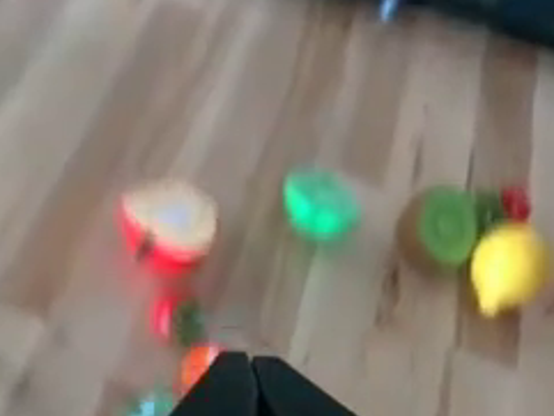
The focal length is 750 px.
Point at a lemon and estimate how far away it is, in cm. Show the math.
Location: (506, 265)
Edges: (508, 224), (508, 309)
Span in the image = 309 - 224 = 85 px
True span ≈ 5.0 cm
Depth = focal length × true span / span in the image = 750 × 5.0 / 85 = 44.1 cm
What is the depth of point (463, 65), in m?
0.57
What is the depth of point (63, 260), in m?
0.43
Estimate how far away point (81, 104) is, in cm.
49.7
